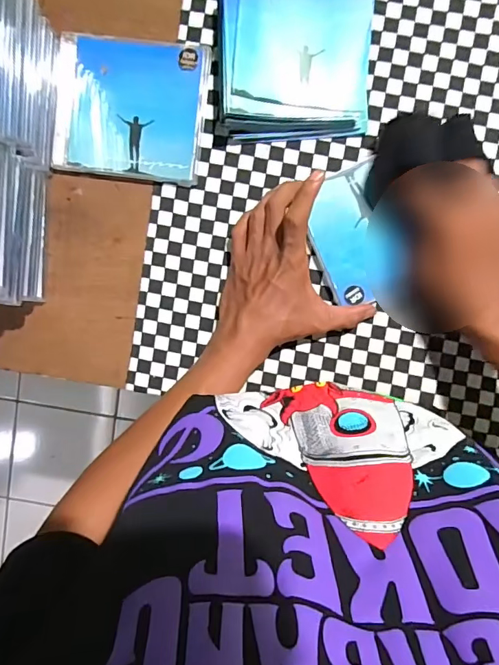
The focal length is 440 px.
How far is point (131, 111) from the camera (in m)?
0.421
